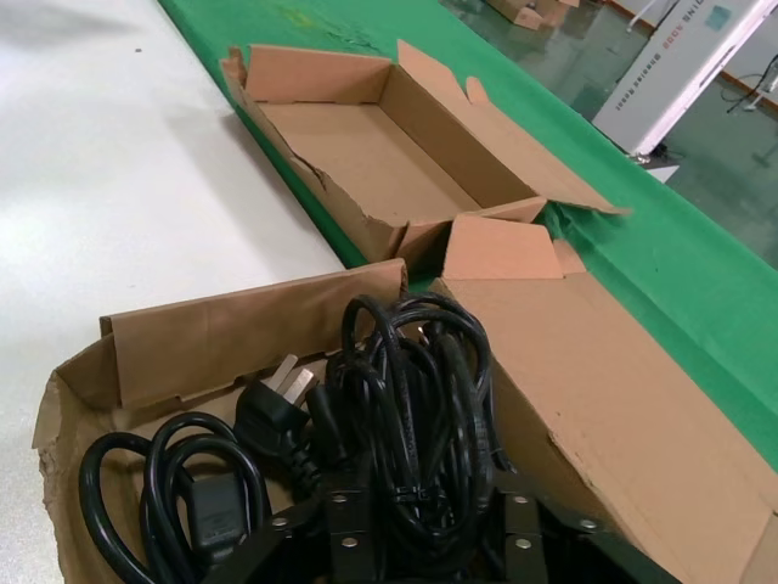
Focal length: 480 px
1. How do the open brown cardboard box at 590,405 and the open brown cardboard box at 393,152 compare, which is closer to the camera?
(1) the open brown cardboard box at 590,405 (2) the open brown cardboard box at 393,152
1
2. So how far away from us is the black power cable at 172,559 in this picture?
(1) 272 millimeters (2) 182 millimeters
2
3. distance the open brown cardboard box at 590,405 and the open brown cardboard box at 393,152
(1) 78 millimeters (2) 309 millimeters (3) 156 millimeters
2
